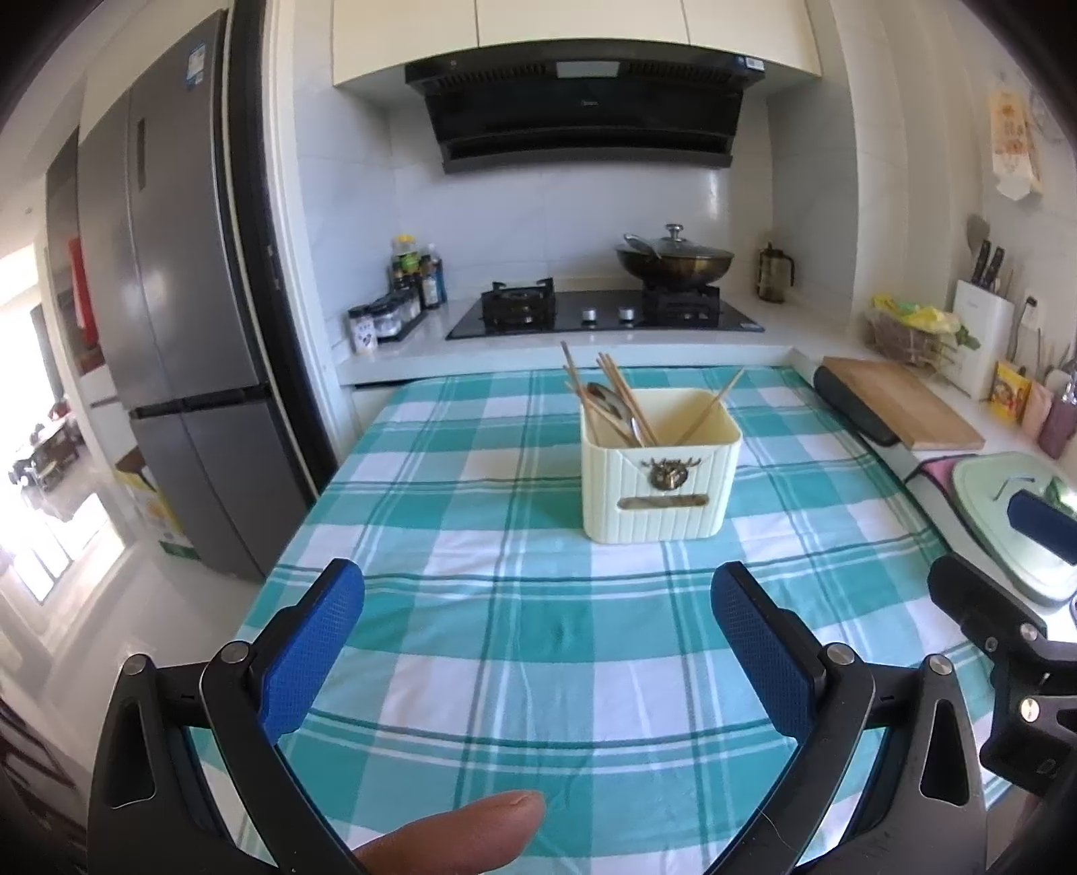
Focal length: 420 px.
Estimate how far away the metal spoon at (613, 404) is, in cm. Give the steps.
Physical span ≈ 7.9 cm
Edges: (591, 382), (640, 431)
Span in the image = sqrt((640 - 591)^2 + (431 - 382)^2) = 69 px
Distance = focal length * physical span / span in the image = 420 * 7.9 / 69 = 48.1 cm
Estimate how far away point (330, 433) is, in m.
0.890
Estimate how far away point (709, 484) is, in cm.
39.0
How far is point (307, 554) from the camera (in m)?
0.452
